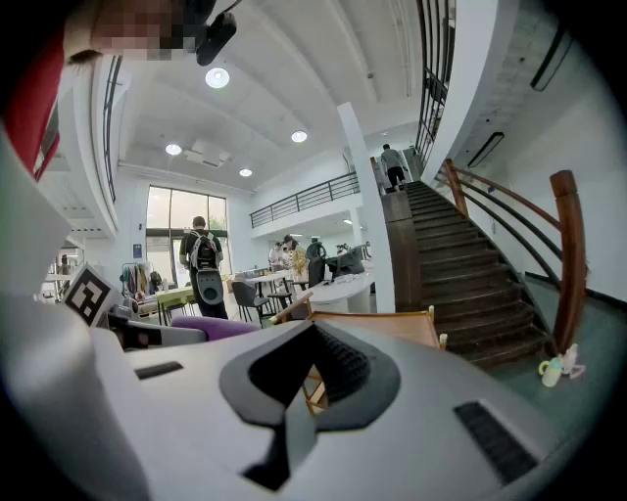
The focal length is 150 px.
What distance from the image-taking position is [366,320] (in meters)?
0.62

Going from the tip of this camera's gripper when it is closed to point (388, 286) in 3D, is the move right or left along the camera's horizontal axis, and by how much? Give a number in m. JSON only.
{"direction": "right", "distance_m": 0.367}

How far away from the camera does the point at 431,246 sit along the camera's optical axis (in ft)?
4.73

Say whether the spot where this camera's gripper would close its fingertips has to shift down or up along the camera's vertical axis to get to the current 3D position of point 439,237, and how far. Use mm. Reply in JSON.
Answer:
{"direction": "up", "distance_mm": 171}

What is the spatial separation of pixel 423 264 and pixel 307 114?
478.0cm

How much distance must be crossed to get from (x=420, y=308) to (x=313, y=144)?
5471mm

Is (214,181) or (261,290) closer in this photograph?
(261,290)

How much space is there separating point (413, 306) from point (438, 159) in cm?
287.8

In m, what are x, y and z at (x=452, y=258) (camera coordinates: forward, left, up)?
(1.178, -1.373, -0.118)

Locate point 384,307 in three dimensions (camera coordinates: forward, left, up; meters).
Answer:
(0.692, -0.354, -0.313)

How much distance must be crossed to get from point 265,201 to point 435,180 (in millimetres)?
5790

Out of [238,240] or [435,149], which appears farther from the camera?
[238,240]

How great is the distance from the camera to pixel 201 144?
11.201ft

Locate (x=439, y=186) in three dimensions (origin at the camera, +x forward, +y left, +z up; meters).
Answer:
(2.529, -2.683, 1.319)

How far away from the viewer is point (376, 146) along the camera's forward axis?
4151 millimetres

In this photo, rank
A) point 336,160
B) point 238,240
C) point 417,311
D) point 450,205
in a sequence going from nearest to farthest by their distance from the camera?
point 417,311
point 450,205
point 336,160
point 238,240

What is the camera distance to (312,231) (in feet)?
18.33

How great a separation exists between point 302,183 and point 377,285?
5.08 m

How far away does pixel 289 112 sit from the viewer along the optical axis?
3.32 m

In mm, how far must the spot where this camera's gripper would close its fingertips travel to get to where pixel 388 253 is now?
668

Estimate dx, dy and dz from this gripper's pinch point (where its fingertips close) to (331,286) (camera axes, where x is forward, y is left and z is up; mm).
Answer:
(1002, -129, -247)

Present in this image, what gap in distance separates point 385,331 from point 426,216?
7.212ft

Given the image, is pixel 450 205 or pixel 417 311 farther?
pixel 450 205

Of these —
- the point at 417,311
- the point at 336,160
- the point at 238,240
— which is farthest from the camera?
the point at 238,240

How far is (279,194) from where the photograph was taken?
551.7 cm

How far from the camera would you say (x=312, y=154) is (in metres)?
4.84

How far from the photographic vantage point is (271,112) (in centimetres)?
321.8
